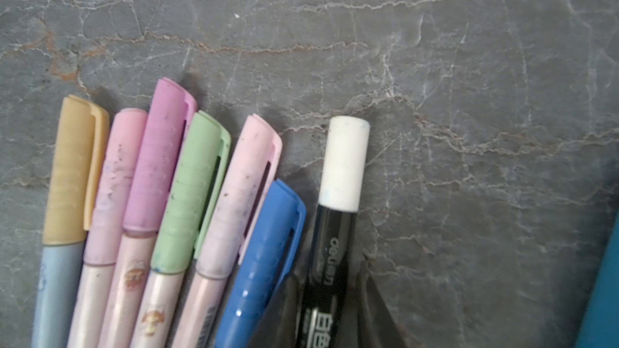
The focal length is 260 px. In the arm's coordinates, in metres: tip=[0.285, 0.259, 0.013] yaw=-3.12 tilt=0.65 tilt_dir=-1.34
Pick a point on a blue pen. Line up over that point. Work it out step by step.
Blue pen: at (281, 221)
Spot straight below the gripper: (321, 288)
Error right in the image: about -0.014 m
Error up in the image: about 0.023 m
Image right, in the arm's axes = (cos(yaw), sin(yaw)) = (cos(-3.12), sin(-3.12)) = (-1.000, -0.022)
Image up, in the arm's axes = (-sin(yaw), cos(yaw)) = (0.022, -1.000)
Move = error right * image right + error up * image up = -0.014 * (-1.000, -0.022) + 0.023 * (0.022, -1.000) = (0.015, -0.023) m
Goal = tip + move = (0.285, 0.259) + (0.015, -0.023) = (0.300, 0.236) m
Distance to move = sqrt(0.015^2 + (-0.023)^2) = 0.027 m
Lined up to begin with (within 0.02 m)? 0.027 >= 0.02, so no
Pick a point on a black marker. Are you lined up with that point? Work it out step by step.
Black marker: at (346, 144)
Spot straight below the gripper: (321, 288)
Error right in the image: about 0.011 m
Error up in the image: about 0.049 m
Image right, in the arm's axes = (cos(yaw), sin(yaw)) = (cos(-3.12), sin(-3.12)) = (-1.000, -0.022)
Image up, in the arm's axes = (-sin(yaw), cos(yaw)) = (0.022, -1.000)
Move = error right * image right + error up * image up = 0.011 * (-1.000, -0.022) + 0.049 * (0.022, -1.000) = (-0.010, -0.049) m
Goal = tip + move = (0.285, 0.259) + (-0.010, -0.049) = (0.275, 0.210) m
Distance to move = sqrt((-0.010)^2 + (-0.049)^2) = 0.050 m
Lined up (within 0.02 m)? 0.050 >= 0.02, so no
